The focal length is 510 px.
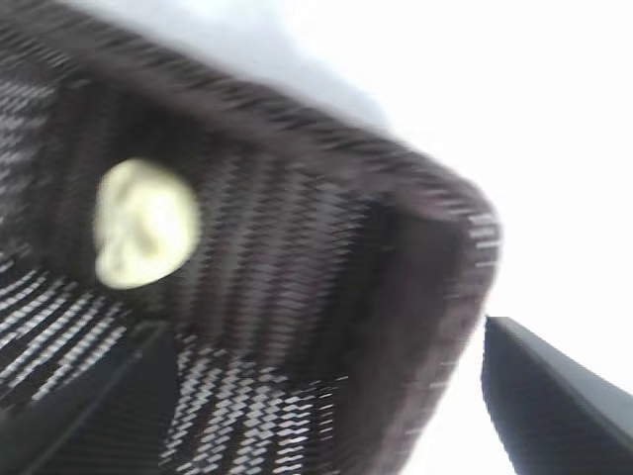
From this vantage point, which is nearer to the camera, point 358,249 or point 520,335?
point 520,335

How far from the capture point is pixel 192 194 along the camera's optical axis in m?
0.32

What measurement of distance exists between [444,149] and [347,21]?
0.311 ft

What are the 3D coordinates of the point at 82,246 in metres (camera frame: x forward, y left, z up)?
(0.312, 0.145, -0.012)

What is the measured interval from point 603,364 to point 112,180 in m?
0.31

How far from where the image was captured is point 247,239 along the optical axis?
12.50 inches

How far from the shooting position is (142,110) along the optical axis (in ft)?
1.03

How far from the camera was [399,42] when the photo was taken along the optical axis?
0.976 feet

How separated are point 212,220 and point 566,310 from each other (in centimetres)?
21.9

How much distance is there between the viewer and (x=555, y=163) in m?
0.29

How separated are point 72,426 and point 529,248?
0.27 m

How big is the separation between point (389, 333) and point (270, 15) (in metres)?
0.20

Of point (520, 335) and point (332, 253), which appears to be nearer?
point (520, 335)

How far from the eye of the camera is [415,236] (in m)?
0.30

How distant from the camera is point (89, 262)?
31.4 cm

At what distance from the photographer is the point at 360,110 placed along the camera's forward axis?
299 millimetres

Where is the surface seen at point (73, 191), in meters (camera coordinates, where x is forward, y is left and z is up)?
(0.300, 0.145, 0.021)

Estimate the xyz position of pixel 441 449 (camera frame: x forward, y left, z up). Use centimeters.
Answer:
(31.4, -7.5, -13.7)

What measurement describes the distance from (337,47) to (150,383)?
0.24 meters

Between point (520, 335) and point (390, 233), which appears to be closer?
point (520, 335)

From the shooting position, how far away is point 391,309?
30.8 centimetres
